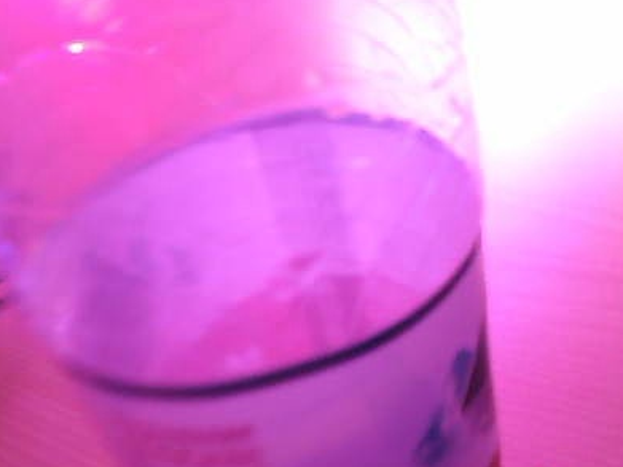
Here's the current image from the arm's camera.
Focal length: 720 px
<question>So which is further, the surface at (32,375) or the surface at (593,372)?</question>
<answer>the surface at (32,375)</answer>
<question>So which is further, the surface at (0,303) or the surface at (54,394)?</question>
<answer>the surface at (0,303)</answer>
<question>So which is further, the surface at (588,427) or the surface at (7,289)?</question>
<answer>the surface at (7,289)</answer>
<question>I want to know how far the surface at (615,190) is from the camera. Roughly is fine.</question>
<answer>30 cm</answer>
